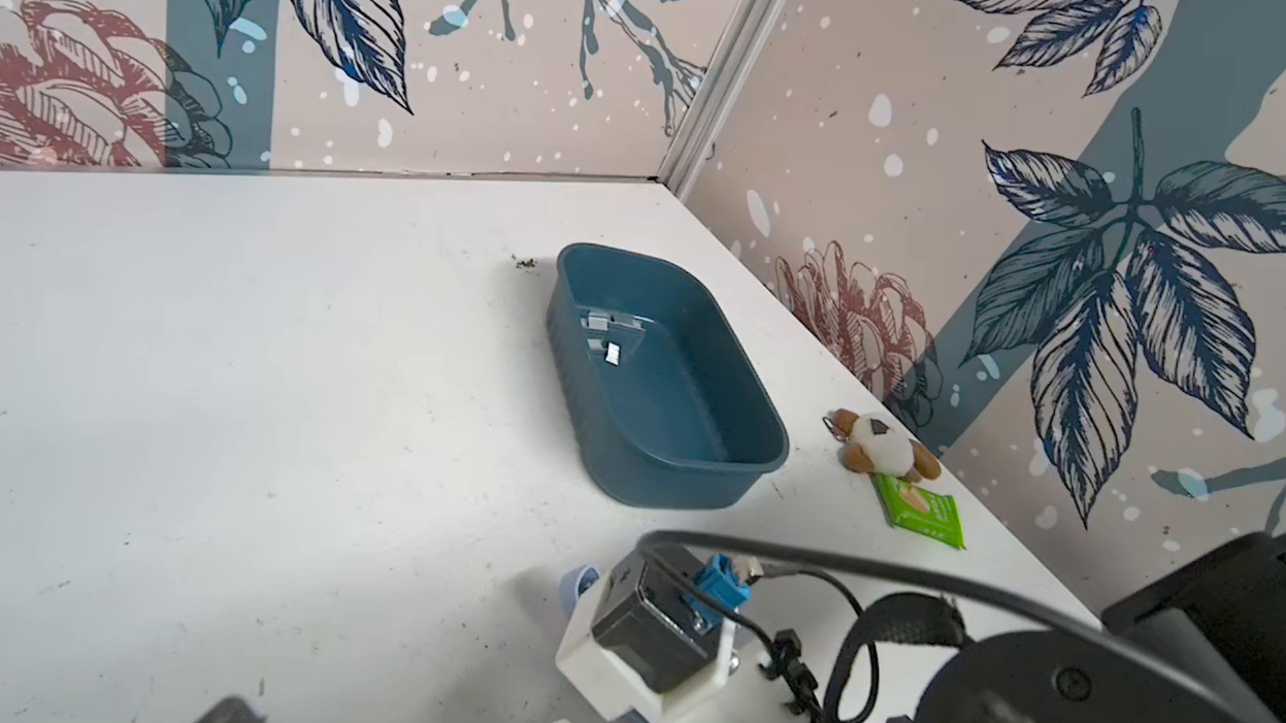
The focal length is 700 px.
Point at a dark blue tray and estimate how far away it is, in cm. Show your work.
Location: (673, 413)
Edge pixels: (583, 243), (715, 507)
Apparent span = sqrt((715 - 583)^2 + (507 - 243)^2) = 295 px
Physical span: about 25.3 cm
Depth = focal length * physical span / apparent span = 700 * 25.3 / 295 = 60.0 cm
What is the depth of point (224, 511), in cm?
39.2
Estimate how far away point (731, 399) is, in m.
0.611
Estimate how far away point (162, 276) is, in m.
0.497
